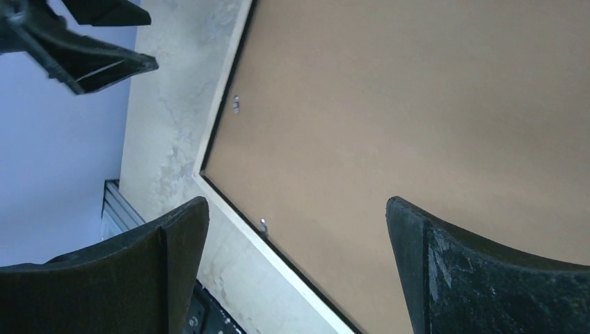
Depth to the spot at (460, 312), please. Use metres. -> 0.081
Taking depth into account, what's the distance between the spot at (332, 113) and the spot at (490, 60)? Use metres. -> 0.132
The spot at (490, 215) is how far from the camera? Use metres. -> 0.213
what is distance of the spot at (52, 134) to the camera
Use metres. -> 0.533
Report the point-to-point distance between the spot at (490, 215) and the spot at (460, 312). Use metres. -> 0.160
